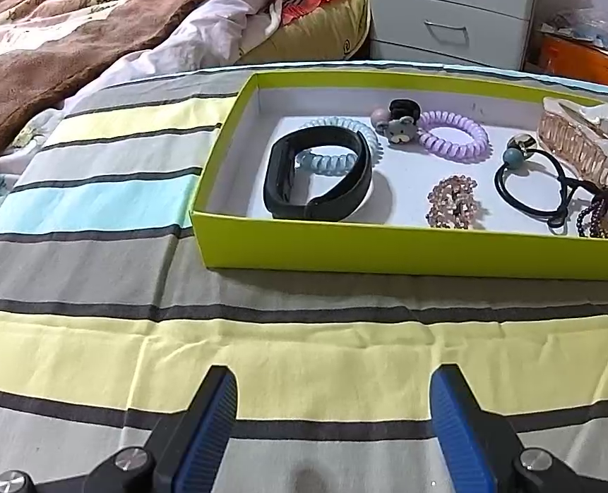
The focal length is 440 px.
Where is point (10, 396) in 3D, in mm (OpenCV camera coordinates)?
(-135, 66, 157)

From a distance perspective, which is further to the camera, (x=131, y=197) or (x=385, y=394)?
(x=131, y=197)

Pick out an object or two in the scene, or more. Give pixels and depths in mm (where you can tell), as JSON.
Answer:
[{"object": "pale-blue coil tie", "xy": [331, 162]}, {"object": "lime-green tray", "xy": [451, 257], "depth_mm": 181}]

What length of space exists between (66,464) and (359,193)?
0.179 m

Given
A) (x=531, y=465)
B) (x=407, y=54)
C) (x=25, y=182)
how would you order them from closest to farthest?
(x=531, y=465) → (x=25, y=182) → (x=407, y=54)

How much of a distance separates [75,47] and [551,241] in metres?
0.770

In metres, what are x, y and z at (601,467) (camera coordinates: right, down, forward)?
(0.115, 0.085, 0.123)

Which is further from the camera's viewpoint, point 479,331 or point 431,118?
point 431,118

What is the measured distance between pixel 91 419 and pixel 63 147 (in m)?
0.233

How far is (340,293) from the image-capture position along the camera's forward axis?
190 mm

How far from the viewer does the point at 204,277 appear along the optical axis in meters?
0.199

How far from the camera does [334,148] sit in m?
0.263

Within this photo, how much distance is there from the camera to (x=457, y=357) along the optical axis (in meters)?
0.165

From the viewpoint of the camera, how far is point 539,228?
0.684ft

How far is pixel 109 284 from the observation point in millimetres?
199

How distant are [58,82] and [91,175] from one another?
14.35 inches

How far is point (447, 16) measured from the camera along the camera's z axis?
2.843 feet

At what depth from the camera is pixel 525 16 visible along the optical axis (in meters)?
0.768
